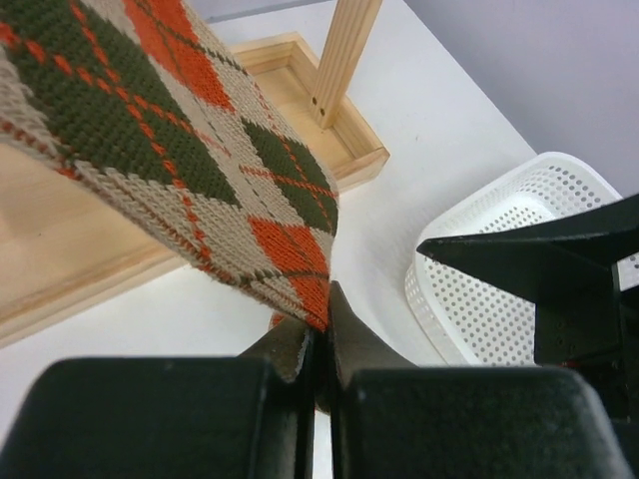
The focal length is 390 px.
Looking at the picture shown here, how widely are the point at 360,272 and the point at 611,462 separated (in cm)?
45.5

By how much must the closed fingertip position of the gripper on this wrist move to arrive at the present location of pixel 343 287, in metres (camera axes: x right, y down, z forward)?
(0.024, 0.037, 0.319)

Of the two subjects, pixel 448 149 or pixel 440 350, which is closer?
pixel 440 350

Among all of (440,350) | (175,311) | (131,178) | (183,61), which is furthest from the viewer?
(440,350)

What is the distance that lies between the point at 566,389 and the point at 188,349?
41.1cm

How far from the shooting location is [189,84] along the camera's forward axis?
3.54 inches

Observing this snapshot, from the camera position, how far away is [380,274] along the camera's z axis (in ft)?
1.606

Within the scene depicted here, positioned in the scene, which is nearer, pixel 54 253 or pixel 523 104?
pixel 54 253

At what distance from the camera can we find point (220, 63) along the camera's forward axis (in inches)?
4.20

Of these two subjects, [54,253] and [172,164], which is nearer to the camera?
[172,164]

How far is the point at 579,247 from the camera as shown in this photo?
0.594ft

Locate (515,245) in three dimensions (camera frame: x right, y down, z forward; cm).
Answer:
(9.4, 0.2, 19.3)

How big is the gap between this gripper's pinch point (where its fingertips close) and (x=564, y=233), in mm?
121

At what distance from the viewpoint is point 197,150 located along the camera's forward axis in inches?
3.11

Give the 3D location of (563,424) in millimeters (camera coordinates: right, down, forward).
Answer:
(19, 15, 31)

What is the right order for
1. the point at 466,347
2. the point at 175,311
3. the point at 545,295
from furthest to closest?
the point at 175,311
the point at 466,347
the point at 545,295

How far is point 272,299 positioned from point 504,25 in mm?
771

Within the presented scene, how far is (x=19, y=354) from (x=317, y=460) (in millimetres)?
397

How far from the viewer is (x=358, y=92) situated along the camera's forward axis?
614 millimetres

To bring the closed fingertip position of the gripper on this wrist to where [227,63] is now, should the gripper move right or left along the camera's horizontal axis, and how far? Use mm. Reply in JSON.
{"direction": "left", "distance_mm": 26}

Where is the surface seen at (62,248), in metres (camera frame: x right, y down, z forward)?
(-0.273, 0.008, 0.403)

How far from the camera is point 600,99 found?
60.5cm

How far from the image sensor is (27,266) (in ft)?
1.270

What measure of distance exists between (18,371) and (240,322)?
7.98 inches

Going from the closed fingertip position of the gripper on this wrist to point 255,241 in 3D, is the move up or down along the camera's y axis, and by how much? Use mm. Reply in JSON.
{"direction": "up", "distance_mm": 18}

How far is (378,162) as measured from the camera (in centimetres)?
50.1

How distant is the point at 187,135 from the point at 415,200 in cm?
50.1
